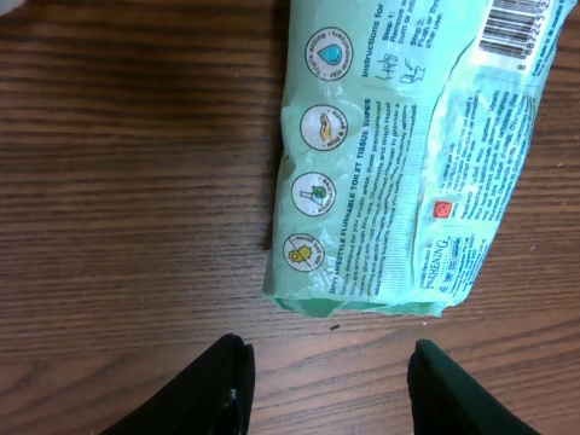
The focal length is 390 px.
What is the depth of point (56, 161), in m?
0.12
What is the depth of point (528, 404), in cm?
21.8
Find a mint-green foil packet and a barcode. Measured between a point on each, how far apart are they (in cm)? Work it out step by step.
Mint-green foil packet: pixel (417, 73), depth ≈ 10.6 cm
Barcode: pixel (511, 28), depth ≈ 10.2 cm
Offset across the image ≈ 2.6 cm
Depth offset = 10.6 - 10.2 = 0.4 cm
Straight-line distance = √(offset across the image² + depth offset²) = √(2.6² + 0.4²) = 2.6 cm
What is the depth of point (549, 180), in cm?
15.1
